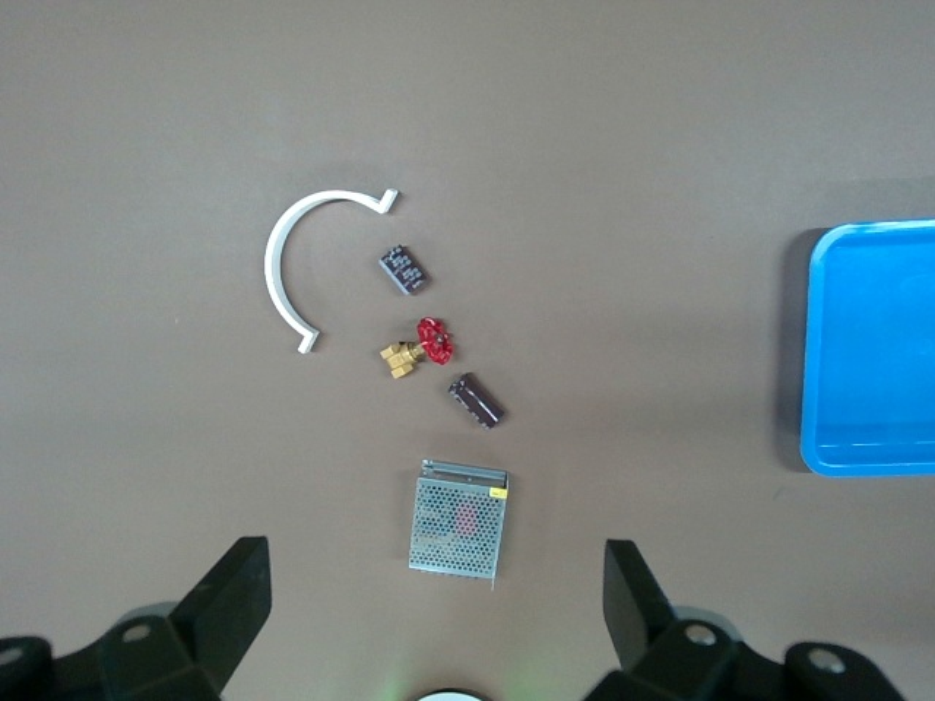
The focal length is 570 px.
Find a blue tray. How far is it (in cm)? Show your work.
Pixel: (868, 397)
Endpoints: (867, 224), (867, 475)
Apparent size = 475 − 224 = 251 px
Physical size ≈ 26.0 cm
Depth = focal length × physical size / apparent size = 570 × 26.0 / 251 = 59.0 cm
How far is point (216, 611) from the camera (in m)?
0.120
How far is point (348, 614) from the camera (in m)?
0.690
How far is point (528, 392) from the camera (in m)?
0.629
